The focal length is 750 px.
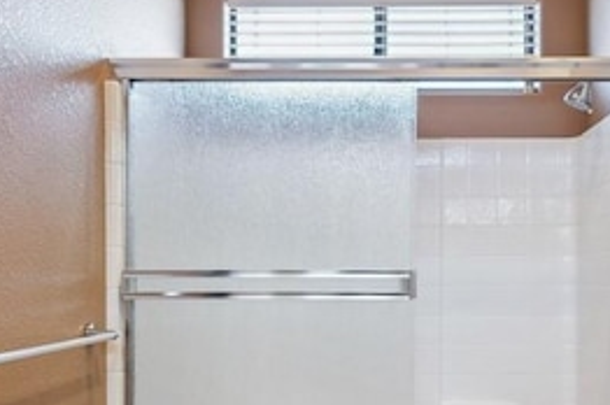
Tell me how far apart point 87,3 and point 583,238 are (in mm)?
1768

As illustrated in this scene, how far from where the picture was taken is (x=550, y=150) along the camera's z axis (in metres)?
2.76

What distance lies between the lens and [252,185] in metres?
2.08

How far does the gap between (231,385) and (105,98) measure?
0.82m

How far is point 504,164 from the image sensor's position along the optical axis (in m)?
2.78

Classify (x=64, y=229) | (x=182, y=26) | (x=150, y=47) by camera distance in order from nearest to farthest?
(x=64, y=229), (x=150, y=47), (x=182, y=26)

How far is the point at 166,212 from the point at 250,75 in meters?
0.43

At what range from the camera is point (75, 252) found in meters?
1.84

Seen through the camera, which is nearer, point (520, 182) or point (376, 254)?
point (376, 254)

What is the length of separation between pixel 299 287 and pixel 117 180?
0.55 metres

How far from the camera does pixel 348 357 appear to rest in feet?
6.59

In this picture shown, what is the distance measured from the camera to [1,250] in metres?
1.46

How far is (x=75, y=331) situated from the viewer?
1.83m

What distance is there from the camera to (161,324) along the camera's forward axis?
2.05 m

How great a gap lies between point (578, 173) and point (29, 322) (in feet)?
6.36

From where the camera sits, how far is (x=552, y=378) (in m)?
2.68

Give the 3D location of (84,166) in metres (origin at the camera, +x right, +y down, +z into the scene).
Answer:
(-0.53, -0.08, 1.92)

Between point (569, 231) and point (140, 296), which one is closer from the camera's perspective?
point (140, 296)

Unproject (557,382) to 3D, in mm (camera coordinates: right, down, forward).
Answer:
(947, 676, 2669)

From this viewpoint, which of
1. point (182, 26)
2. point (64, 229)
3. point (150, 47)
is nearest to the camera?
point (64, 229)

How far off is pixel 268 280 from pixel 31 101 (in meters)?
0.73

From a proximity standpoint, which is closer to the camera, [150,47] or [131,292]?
[131,292]

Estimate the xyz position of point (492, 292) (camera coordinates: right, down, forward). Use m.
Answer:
(0.71, 0.34, 2.75)
